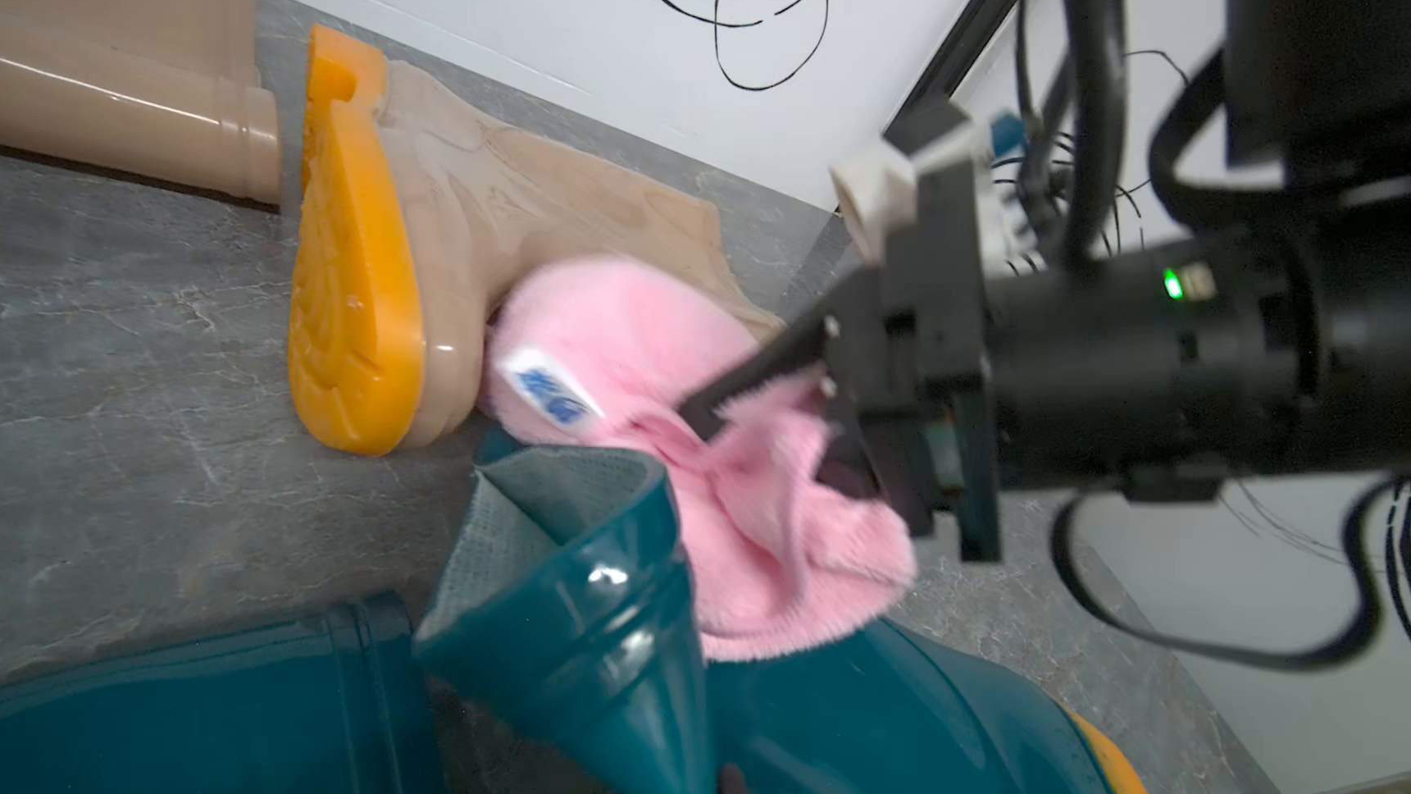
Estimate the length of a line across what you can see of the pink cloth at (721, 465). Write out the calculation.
Actual size: about 15.8 cm
Opposite edges: (545, 268), (862, 623)
Size in pixels = sqrt((862 - 545)^2 + (623 - 268)^2) = 476 px
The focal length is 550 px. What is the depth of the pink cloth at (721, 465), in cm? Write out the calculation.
Distance = focal length * actual size / size in pixels = 550 * 15.8 / 476 = 18.3 cm
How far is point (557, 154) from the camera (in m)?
0.33
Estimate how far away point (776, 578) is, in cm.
15.8
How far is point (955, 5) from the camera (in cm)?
57.9
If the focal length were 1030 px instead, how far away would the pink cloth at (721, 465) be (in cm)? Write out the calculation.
Distance = focal length * actual size / size in pixels = 1030 * 15.8 / 476 = 34.2 cm
